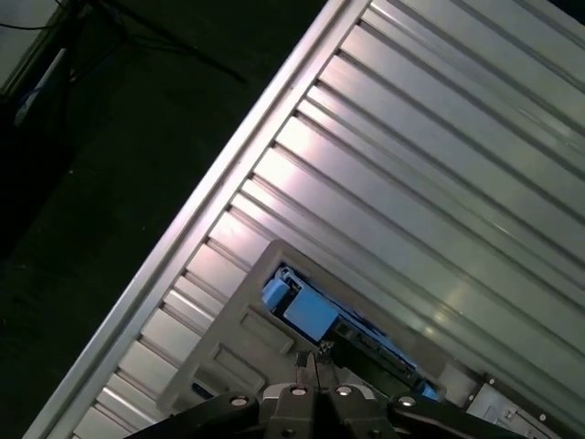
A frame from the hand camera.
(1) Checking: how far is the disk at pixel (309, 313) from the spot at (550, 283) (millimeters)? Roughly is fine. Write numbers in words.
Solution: Three hundred nine millimetres.
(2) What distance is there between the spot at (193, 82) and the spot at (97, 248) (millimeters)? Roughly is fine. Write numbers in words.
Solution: Six hundred thirty-two millimetres.
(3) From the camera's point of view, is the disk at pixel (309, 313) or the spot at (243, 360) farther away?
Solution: The spot at (243, 360).
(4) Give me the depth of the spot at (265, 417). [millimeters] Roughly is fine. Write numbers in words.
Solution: One hundred nine millimetres.
